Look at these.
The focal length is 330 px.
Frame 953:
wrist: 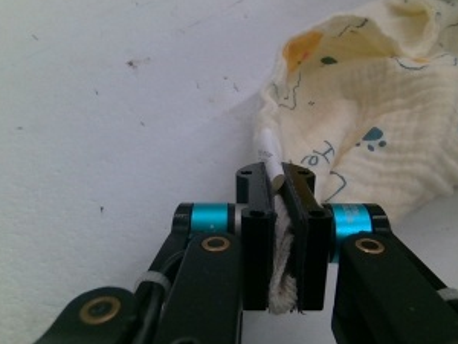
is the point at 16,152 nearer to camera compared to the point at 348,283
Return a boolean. False
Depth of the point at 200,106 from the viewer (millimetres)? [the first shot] 173 mm.
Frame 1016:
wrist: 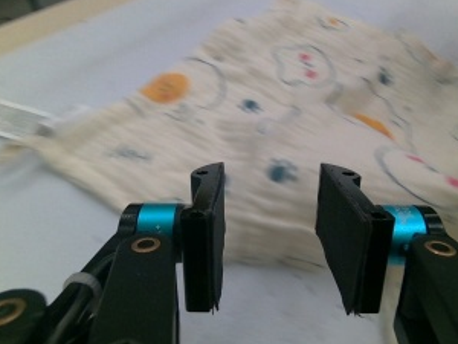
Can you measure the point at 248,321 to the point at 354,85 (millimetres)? 204 mm.
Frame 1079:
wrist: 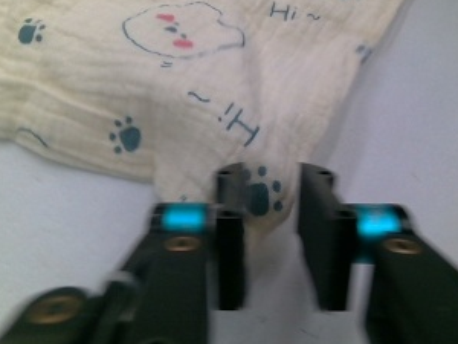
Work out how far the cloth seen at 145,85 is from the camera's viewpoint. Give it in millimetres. 125 mm.
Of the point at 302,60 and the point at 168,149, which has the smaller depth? The point at 168,149.
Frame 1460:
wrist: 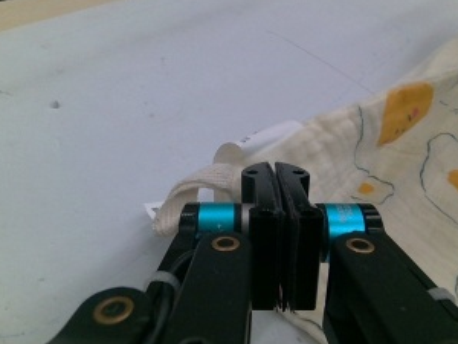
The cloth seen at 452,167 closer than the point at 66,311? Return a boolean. False
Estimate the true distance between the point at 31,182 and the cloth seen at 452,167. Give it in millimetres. 260 mm.
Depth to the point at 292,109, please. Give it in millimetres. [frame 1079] 136 mm.
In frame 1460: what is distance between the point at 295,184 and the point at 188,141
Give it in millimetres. 120 mm.
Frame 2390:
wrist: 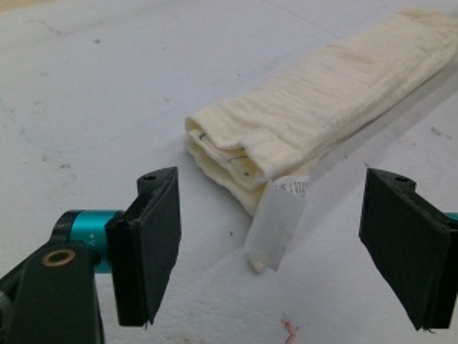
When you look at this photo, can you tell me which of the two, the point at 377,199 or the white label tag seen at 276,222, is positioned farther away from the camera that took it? The white label tag seen at 276,222.
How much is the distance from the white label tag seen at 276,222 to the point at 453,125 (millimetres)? 206 mm.
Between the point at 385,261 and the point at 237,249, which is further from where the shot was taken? The point at 237,249.
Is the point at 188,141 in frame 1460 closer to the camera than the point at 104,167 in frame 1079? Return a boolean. False
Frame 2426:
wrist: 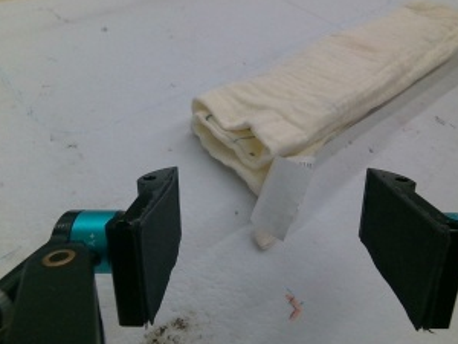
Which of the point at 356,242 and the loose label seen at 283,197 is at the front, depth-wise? The loose label seen at 283,197.
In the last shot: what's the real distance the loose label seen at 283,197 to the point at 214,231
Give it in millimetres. 54 mm.
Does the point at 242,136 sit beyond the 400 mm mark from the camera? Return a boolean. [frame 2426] False
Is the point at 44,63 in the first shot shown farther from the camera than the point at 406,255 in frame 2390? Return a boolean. True
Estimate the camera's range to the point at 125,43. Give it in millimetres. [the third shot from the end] 260 mm.
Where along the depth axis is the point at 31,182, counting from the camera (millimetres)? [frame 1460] 173 mm.
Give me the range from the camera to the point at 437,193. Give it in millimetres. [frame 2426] 196 mm.
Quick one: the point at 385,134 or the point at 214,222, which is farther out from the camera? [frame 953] The point at 385,134.
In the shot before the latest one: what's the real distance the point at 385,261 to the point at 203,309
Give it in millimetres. 89 mm.
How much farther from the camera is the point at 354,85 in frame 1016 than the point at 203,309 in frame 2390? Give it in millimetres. 120 mm.
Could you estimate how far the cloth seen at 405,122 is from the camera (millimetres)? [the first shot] 144 mm.
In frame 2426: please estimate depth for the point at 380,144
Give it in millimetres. 222 mm.
